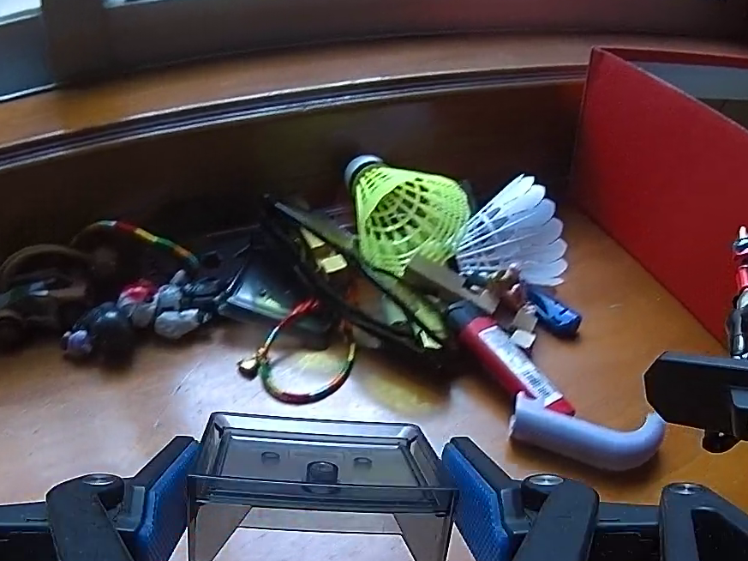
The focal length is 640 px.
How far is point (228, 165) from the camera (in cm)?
36.2
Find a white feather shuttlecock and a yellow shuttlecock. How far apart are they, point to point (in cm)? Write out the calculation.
White feather shuttlecock: at (518, 230), depth: about 34.3 cm
Yellow shuttlecock: at (409, 214), depth: about 34.3 cm
Offset in the image plane: about 6.2 cm
Depth offset = 34.3 - 34.3 = 0.0 cm
Total distance = sqrt(offset in the image plane^2 + depth offset^2) = sqrt(6.2^2 + 0.0^2) = 6.2 cm
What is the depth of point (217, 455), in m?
0.139
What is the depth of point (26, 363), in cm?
31.8
